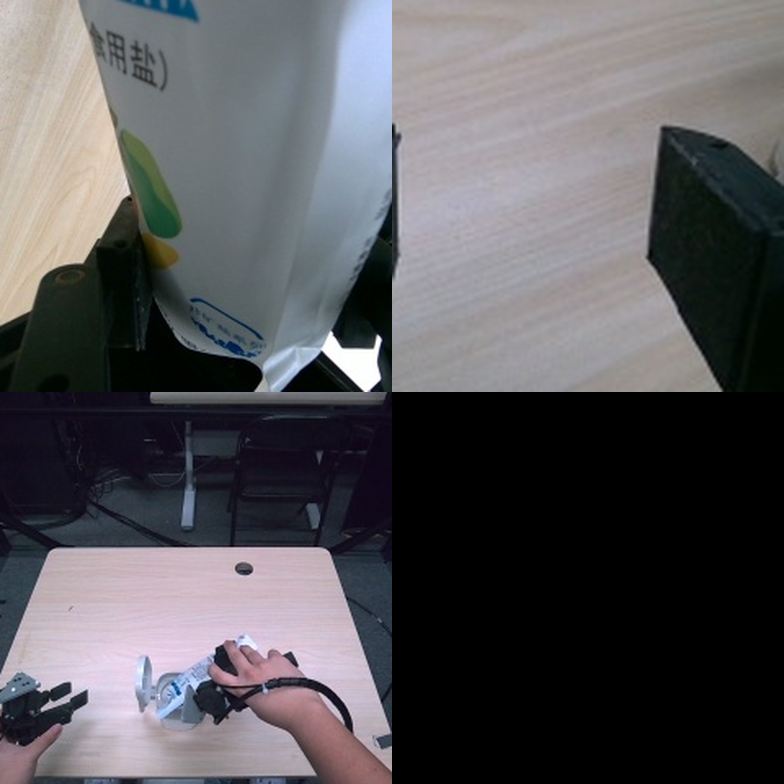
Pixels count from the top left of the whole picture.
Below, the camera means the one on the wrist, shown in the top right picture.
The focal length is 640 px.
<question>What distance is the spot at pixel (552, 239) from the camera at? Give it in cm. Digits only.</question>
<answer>19.9</answer>
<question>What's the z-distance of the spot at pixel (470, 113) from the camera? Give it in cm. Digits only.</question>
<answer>21.4</answer>
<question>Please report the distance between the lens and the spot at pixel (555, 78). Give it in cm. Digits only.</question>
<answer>24.1</answer>
